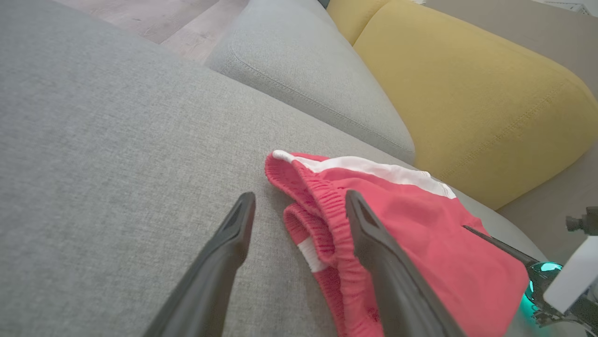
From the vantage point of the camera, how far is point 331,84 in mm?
516

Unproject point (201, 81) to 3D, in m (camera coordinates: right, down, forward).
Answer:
(-0.101, -0.100, 0.233)

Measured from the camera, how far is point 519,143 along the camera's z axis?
0.504 m

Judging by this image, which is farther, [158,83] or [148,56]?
[148,56]

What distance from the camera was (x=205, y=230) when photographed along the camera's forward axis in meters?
0.126

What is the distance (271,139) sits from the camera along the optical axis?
0.705 feet

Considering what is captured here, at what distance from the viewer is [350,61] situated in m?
0.746

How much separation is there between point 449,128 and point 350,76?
0.299 metres

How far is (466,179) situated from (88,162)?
721 mm

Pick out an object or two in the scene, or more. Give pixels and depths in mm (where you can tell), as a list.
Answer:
- yellow back cushion (467, 94): 587 mm
- grey armrest (303, 79): 472 mm
- garment (411, 225)

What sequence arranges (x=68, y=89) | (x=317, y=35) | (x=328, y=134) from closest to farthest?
(x=68, y=89)
(x=328, y=134)
(x=317, y=35)

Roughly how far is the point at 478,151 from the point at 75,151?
0.702 m

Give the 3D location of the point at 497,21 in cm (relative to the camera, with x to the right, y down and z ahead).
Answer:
(84.3, -66.4, 91.4)

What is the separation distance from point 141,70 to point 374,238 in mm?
232

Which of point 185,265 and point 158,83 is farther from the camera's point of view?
point 158,83

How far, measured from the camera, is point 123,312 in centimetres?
8.9

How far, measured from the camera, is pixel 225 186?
0.152 metres

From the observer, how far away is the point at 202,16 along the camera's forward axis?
1.370 meters
